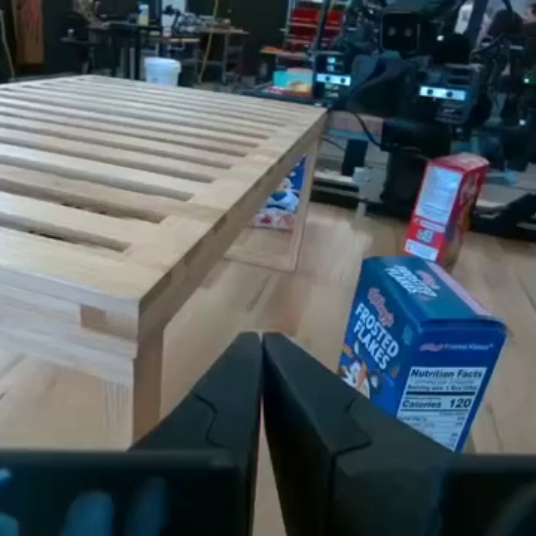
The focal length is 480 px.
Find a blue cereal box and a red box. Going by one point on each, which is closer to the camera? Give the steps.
Blue cereal box: pixel (422, 347), depth ≈ 21.2 cm
Red box: pixel (454, 173), depth ≈ 50.1 cm
Compare the depths: 21.2 < 50.1
Answer: blue cereal box
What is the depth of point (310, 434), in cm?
6.8
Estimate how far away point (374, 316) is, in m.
0.25
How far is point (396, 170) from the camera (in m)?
0.69
